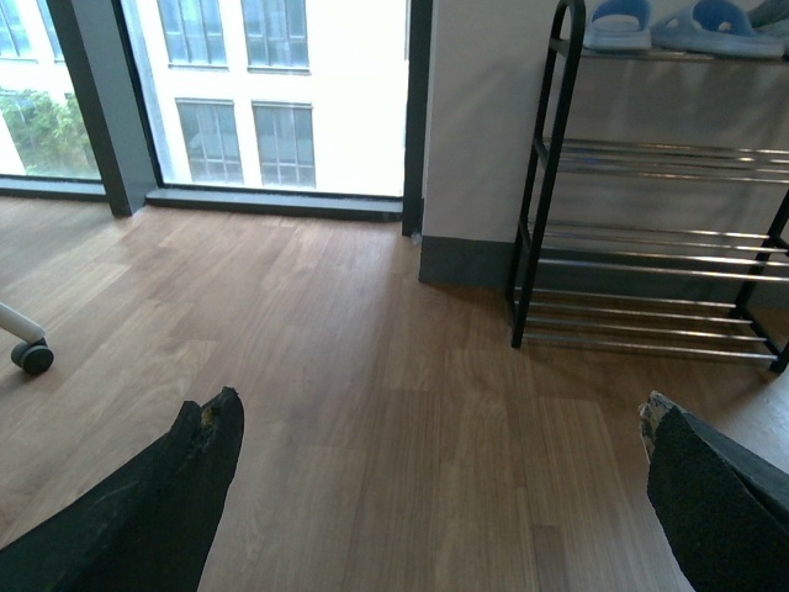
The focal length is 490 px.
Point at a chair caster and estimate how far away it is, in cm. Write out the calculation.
Location: (33, 358)
Edges: (23, 342), (43, 372)
Span in the image = √((43 − 23)² + (372 − 342)²) = 36 px
Physical span ≈ 6.1 cm
Distance from the camera = focal length × physical span / span in the image = 490 × 6.1 / 36 = 83.0 cm
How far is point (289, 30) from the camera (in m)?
1.392
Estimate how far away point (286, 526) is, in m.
0.615
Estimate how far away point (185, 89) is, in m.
1.493
